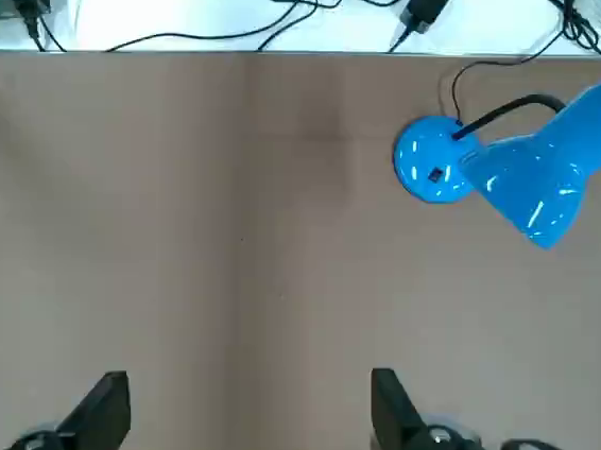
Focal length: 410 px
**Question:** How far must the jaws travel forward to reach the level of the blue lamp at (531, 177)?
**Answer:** I'd say 6.8 in.

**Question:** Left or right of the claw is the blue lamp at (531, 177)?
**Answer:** Right.

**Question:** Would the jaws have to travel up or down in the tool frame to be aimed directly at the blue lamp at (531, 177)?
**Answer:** Move the gripper up.

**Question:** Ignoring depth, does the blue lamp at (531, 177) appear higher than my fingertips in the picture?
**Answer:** Yes.

